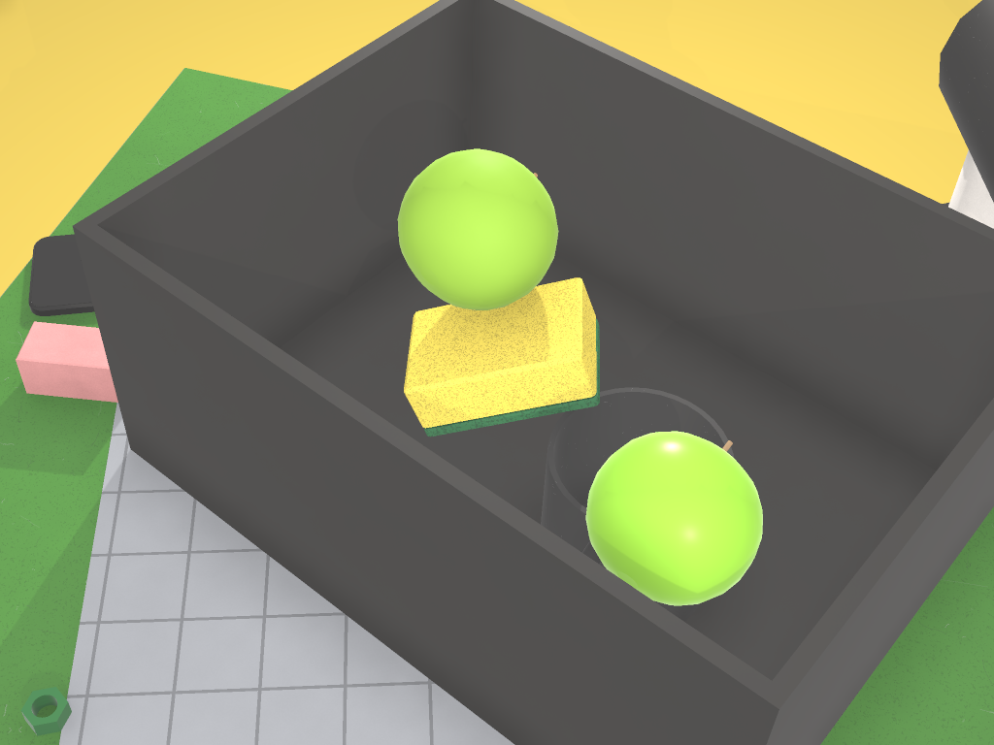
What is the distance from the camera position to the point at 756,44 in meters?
2.227

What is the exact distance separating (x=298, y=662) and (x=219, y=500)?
10.3 cm

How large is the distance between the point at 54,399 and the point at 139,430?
8.4 cm

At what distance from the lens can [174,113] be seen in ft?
3.291

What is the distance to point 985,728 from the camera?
68.2cm

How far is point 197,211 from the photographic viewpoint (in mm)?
716

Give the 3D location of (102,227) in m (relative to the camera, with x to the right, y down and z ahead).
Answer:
(-0.193, -0.071, 0.665)

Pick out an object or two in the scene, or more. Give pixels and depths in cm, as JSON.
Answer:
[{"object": "block", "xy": [65, 363], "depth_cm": 78.8}]

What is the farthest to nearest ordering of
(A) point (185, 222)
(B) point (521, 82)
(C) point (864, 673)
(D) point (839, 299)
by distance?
(B) point (521, 82), (D) point (839, 299), (A) point (185, 222), (C) point (864, 673)

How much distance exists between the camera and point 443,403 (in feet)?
2.254

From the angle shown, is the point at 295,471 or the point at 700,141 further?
the point at 700,141

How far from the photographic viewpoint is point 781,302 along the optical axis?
794mm

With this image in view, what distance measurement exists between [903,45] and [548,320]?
5.763ft

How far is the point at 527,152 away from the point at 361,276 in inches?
5.21

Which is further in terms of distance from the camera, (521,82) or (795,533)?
(521,82)

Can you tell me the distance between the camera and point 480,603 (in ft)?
1.981

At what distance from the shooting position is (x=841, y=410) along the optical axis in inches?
32.01

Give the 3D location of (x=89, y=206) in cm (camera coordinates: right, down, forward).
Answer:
(-27.8, -11.4, 93.0)
